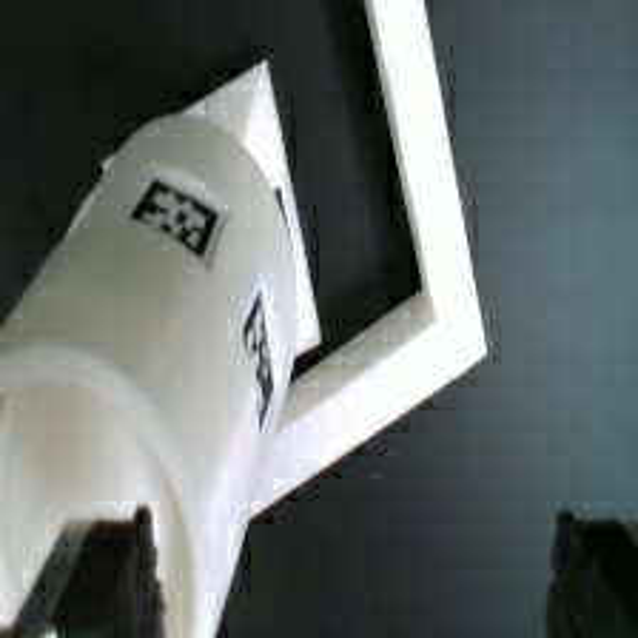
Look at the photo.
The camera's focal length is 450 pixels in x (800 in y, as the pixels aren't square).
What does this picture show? The picture shows a white tube with printed markers near a white angular frame on a dark surface, with dark gripper fingers at the lower edge.
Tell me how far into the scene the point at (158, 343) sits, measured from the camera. 97 millimetres.
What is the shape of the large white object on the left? A hollow cylinder
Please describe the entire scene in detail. A white, hollow cylinder bearing black-and-white square markers occupies the left side of the view, with its open end toward the camera. Behind it are a white angular frame and another white piece with a pointed corner, all set against a dark, plain surface. Dark gripper fingers are visible at the bottom left and bottom right edges.
